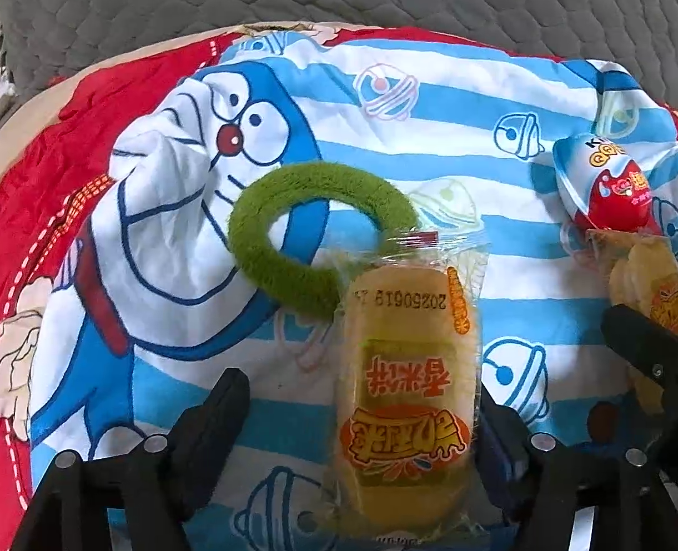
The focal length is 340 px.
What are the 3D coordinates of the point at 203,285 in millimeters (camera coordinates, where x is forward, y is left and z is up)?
(142, 59, -4)

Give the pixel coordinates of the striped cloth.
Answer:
(470, 124)

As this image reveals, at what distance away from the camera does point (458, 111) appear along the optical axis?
6.74 inches

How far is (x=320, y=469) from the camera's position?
0.336 ft

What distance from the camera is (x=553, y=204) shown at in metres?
0.157

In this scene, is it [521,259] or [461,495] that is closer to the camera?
[461,495]

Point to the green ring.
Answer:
(314, 235)

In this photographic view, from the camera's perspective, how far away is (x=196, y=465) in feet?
0.228

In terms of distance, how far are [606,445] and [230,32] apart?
16.42 inches

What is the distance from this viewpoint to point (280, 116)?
0.168 m

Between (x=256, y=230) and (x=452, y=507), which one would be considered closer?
(x=452, y=507)

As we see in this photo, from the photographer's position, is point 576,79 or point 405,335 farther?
point 576,79

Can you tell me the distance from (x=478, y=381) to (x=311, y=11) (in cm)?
41.9

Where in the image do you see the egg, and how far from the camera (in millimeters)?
[608,185], 116 millimeters

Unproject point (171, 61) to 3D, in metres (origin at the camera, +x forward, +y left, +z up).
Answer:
(0.244, 0.157, 0.198)

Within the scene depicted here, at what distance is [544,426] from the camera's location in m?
0.106

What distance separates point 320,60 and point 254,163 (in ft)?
0.227

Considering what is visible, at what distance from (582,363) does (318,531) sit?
4.81 inches

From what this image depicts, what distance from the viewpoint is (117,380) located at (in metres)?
0.099

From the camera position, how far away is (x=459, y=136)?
6.97 inches
